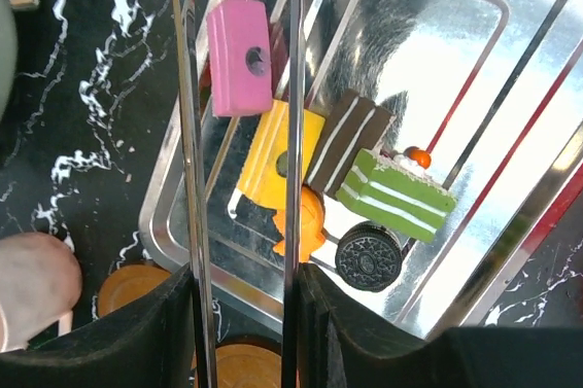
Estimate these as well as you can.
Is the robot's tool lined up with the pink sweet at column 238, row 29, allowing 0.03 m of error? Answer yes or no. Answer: Yes.
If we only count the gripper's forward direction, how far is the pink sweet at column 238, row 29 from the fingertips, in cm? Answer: 15.9 cm.
